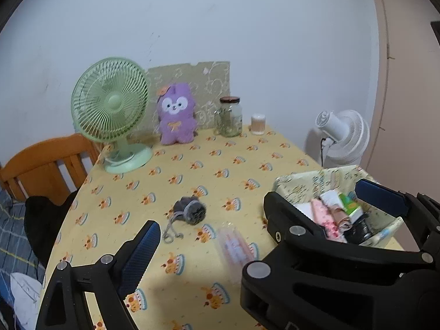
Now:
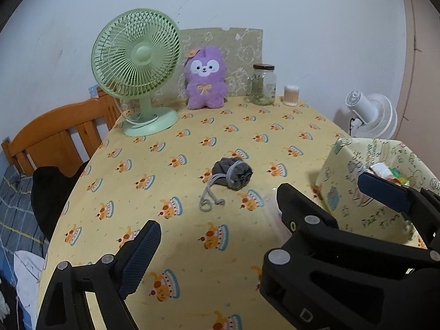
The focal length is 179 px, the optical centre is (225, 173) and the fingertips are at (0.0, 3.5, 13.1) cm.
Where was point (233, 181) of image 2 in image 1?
[189, 218]
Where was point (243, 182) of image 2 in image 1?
[197, 219]
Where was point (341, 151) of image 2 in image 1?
[279, 189]
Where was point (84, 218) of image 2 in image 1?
[74, 247]
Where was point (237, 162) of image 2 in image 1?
[192, 202]
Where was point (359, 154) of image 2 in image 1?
[304, 187]
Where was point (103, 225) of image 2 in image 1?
[89, 254]
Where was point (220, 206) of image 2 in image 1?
[179, 239]
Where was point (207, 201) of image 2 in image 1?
[169, 235]
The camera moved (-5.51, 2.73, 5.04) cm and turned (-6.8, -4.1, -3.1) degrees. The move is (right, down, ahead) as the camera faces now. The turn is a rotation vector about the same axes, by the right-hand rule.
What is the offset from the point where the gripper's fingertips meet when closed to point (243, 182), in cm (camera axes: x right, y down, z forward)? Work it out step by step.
Match in image 1: (197, 219)
Lens distortion: small
Corrected for the turn = (197, 219) rotated by (6.8, 4.1, 3.1) degrees = (209, 195)
Shift in x = 209 - 243 = -34 px
Pixels from centre = 209 - 225 = -16 px
Depth = (focal length * move right - pixels from centre * move ahead) / shift = (179 * (-5.51) - (-16) * 5.04) / (-34) = (-986.29 - (-80.64)) / (-34) = -905.65 / (-34) = 26.6 cm
Right of the camera = (x - centre x) * depth / focal length = (243 - 225) * 26.6 / 179 = 2.7 cm
Down from the camera = (y - centre y) * depth / focal length = (182 - 173) * 26.6 / 179 = 1.3 cm
From the fingertips = (right, down, depth) - fingertips = (2.7, 1.3, 26.6) - (0.0, 3.5, 13.1) = (2.7, -2.2, 13.5) cm
Between the fingers? no
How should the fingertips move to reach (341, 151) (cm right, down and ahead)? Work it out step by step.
Match in image 1: (279, 189)
Lens distortion: too large to triangulate
Depth by eye ~ 18.9 cm
Right of the camera ~ 14.5 cm
Down from the camera ~ -2.8 cm
From the fingertips = (right, down, depth) - fingertips = (14.5, -2.8, 18.9) - (0.0, 3.5, 13.1) = (14.5, -6.3, 5.8) cm
Between the fingers? no
